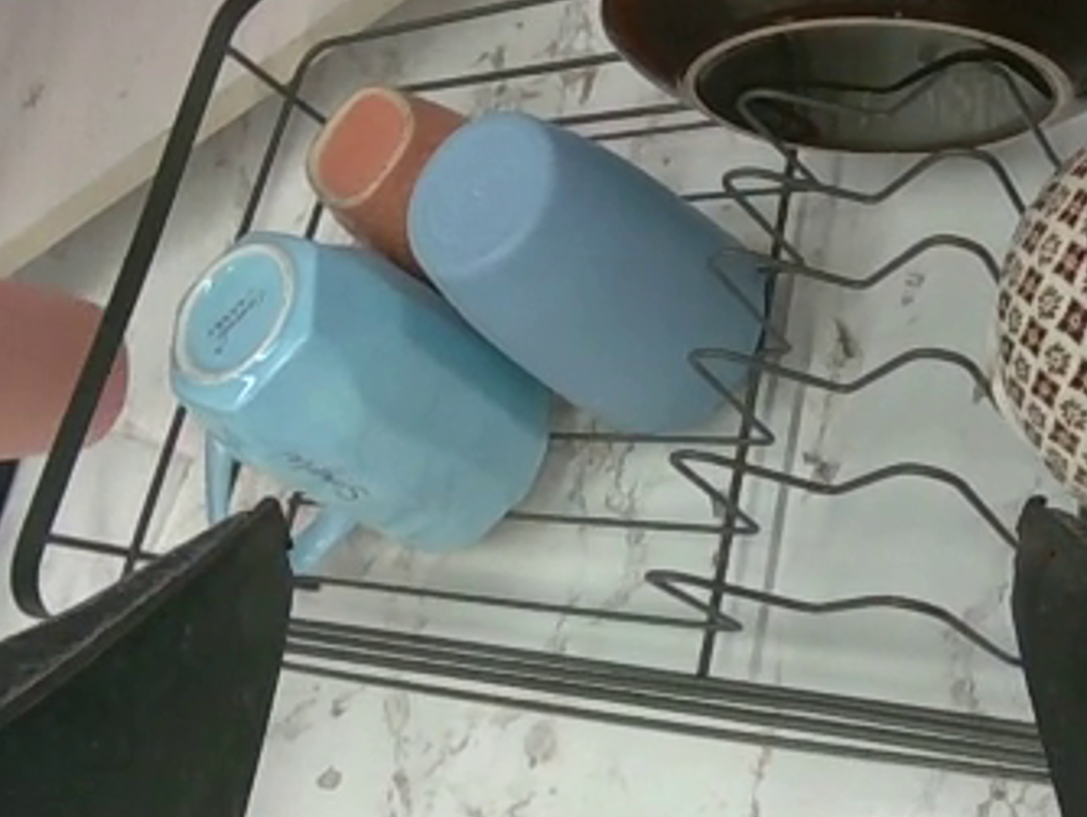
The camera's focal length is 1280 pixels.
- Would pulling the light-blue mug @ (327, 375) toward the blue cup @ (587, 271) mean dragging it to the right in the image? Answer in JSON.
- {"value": "yes"}
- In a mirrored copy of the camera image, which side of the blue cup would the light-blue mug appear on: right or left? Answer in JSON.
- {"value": "right"}
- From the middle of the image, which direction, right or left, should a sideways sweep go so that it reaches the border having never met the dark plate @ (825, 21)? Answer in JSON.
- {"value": "left"}
